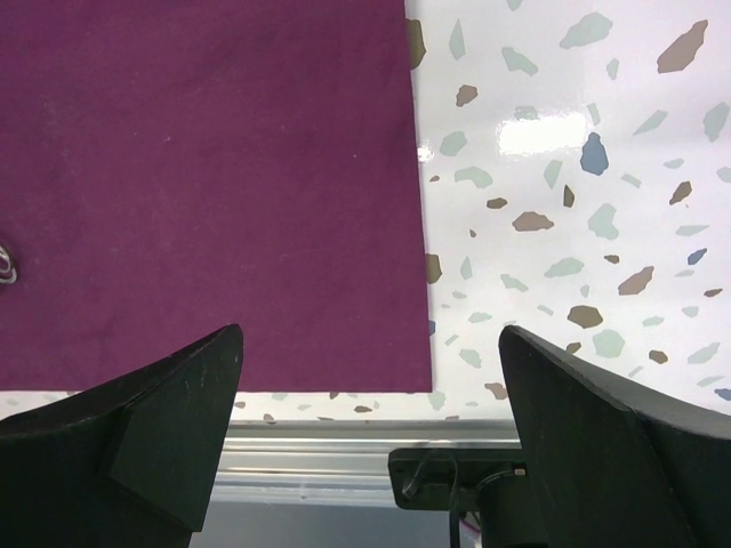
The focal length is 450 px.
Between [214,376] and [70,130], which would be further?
[70,130]

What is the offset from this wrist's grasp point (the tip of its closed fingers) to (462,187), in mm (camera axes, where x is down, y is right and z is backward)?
(-67, 47, -85)

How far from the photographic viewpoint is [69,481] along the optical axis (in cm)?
6.5

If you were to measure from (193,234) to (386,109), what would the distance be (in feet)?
0.449

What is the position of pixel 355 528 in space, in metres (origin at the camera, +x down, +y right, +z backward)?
(0.233, -0.018, -0.421)

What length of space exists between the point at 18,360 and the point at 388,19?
37.1 centimetres

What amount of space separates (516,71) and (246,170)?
14.4 cm

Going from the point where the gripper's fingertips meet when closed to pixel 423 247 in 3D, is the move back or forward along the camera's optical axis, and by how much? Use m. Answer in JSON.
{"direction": "forward", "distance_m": 0.105}

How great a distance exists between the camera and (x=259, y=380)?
330mm

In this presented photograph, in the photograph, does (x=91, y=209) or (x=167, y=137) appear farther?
(x=91, y=209)

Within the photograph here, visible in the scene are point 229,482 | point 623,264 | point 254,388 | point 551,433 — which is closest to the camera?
point 551,433

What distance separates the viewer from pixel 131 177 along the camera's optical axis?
9.89 inches

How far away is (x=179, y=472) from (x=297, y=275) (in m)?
0.179

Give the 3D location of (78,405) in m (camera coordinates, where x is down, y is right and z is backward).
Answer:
(0.023, -0.054, -0.081)

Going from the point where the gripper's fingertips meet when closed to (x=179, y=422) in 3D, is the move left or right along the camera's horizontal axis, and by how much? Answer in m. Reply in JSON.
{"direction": "left", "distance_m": 0.043}

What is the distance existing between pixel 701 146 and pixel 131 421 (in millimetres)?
252

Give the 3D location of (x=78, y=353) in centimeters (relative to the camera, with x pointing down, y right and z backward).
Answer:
(5.5, -22.5, -33.7)

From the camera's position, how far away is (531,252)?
0.250 metres

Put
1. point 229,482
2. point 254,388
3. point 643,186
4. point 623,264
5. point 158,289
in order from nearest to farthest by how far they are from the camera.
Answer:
1. point 643,186
2. point 623,264
3. point 158,289
4. point 254,388
5. point 229,482

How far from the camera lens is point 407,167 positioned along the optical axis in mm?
230

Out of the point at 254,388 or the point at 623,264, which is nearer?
the point at 623,264

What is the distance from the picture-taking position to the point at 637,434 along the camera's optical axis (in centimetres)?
7.2

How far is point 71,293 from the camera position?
30.5cm

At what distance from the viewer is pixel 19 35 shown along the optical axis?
0.709 ft

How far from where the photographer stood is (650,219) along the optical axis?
9.11 inches

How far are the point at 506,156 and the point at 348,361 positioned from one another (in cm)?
16.8

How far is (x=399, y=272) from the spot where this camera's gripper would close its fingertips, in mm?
119
